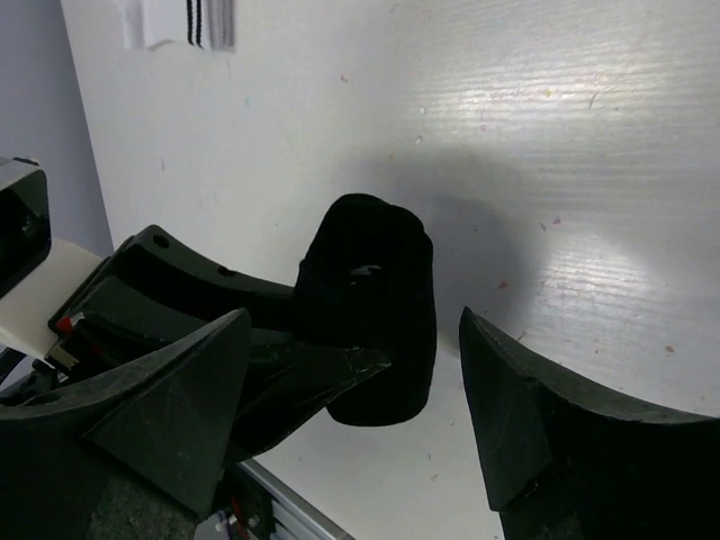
(1) How far forward, along the gripper's axis, is the white ribbed fabric sock from the tips of the jaws? Answer in m. Return JSON.
Solution: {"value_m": 0.268}
(2) Do you need to move left to be aligned with the white ribbed fabric sock? Return JSON.
Solution: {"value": true}
